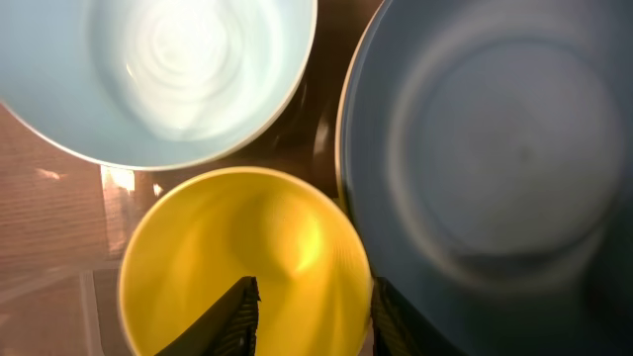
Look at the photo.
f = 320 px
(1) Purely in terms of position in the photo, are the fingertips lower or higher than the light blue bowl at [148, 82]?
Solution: The fingertips are lower in the photo.
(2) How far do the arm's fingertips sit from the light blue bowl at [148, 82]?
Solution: The gap is 12.6 centimetres.
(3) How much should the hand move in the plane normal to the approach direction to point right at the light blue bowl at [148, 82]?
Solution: It's 8.0 centimetres to the left and 4.6 centimetres up.
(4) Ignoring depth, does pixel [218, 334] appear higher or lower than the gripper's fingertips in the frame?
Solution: In the frame, pixel [218, 334] appears lower than the gripper's fingertips.
